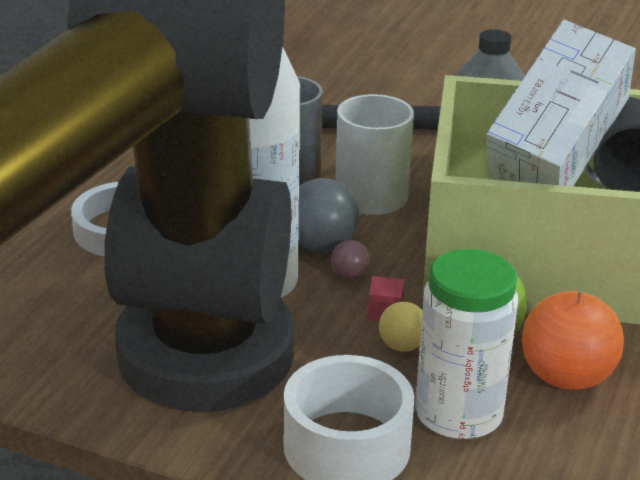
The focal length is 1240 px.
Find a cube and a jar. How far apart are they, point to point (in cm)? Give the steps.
Cube: pixel (383, 295), depth ≈ 102.0 cm
Jar: pixel (466, 343), depth ≈ 85.9 cm
Offset across the image ≈ 5.6 cm
Depth offset = 102.0 − 85.9 = 16.1 cm
Total distance = √(offset across the image² + depth offset²) = √(5.6² + 16.1²) = 17.0 cm
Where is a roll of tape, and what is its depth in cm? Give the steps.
Position in the image: (353, 395)
Edges: (284, 417), (412, 417)
Span in the image = 412 − 284 = 128 px
Physical span ≈ 8.9 cm
Distance from the camera = focal length × physical span / span in the image = 1240 × 8.9 / 128 = 86.2 cm
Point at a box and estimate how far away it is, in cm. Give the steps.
Position in the image: (561, 108)
Edges: (516, 181), (606, 37)
Span in the image = √((606 − 516)² + (181 − 37)²) = 170 px
Physical span ≈ 13.9 cm
Distance from the camera = focal length × physical span / span in the image = 1240 × 13.9 / 170 = 101.4 cm
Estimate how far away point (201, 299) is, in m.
0.895
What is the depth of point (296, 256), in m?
1.062
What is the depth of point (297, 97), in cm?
97.8
